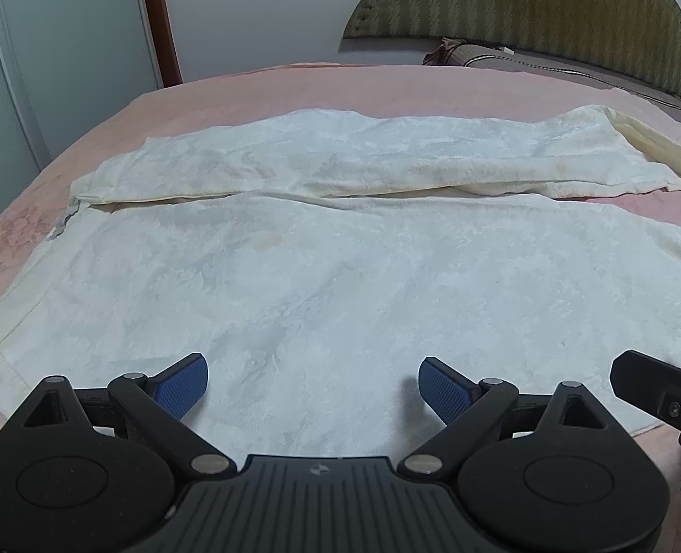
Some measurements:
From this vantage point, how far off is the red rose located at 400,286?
Not in view.
Under 50 cm from the camera, point 458,303? Return a boolean.
True
